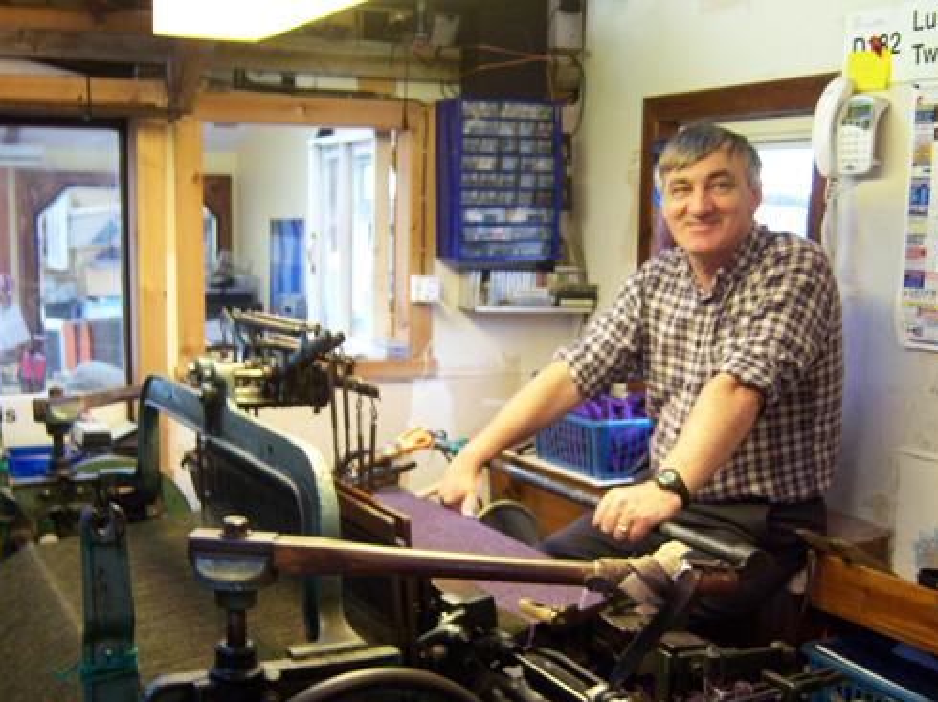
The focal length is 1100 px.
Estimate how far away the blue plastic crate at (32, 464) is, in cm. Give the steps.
Edge pixels: (7, 458), (51, 458)
Physical size across the line of sight ≈ 15.1 cm
Size in pixels = 51 - 7 = 44 px
Distance from the camera = focal length × physical size / size in pixels = 1100 × 15.1 / 44 = 377.5 cm
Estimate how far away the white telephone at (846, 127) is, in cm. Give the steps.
Edge pixels: (846, 75), (846, 177)
Physical size across the line of sight ≈ 29.5 cm
Size in pixels = 177 - 75 = 102 px
Distance from the camera = focal length × physical size / size in pixels = 1100 × 29.5 / 102 = 318.1 cm
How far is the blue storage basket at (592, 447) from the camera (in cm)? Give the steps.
Edge pixels: (533, 443), (647, 450)
Physical size across the line of sight ≈ 38.7 cm
Size in pixels = √((647 - 533)² + (450 - 443)²) = 114 px
Distance from the camera = focal length × physical size / size in pixels = 1100 × 38.7 / 114 = 373.4 cm
